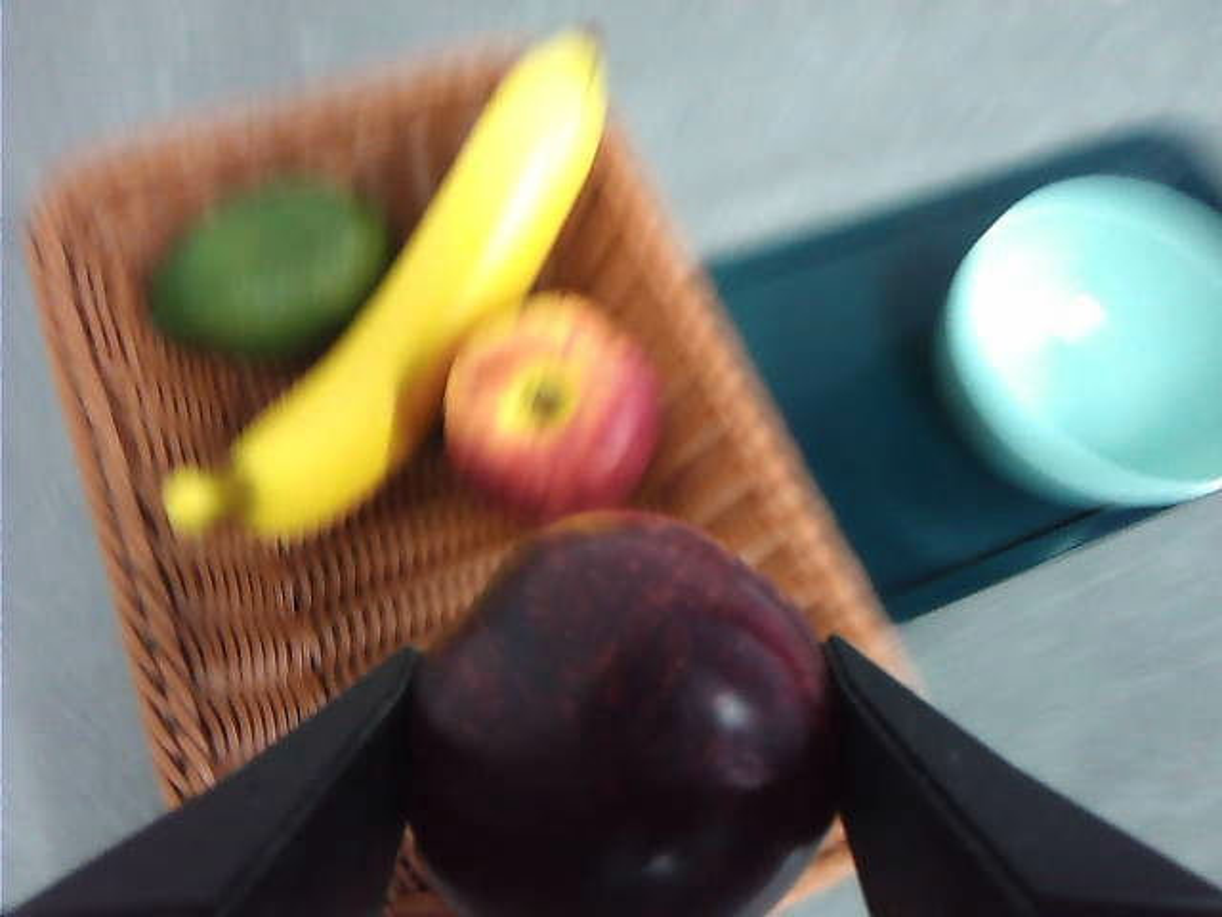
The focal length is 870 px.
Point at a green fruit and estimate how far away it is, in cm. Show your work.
Position in the image: (268, 268)
Endpoints: (226, 351), (315, 180)
Size in the image = √((315 − 226)² + (351 − 180)²) = 193 px
Physical size ≈ 6.6 cm
Distance from the camera = focal length × physical size ÷ size in the image = 870 × 6.6 ÷ 193 = 29.8 cm
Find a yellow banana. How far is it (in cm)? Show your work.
Position in the image: (413, 327)
Endpoints: (243, 520), (604, 90)
Size in the image = √((604 − 243)² + (520 − 90)²) = 561 px
Physical size ≈ 18.2 cm
Distance from the camera = focal length × physical size ÷ size in the image = 870 × 18.2 ÷ 561 = 28.2 cm
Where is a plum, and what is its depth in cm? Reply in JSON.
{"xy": [621, 719], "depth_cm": 9.6}
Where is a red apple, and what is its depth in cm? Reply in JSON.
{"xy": [554, 402], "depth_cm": 26.2}
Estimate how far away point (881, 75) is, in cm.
41.6
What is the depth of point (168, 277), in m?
0.291
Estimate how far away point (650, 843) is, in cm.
9.4
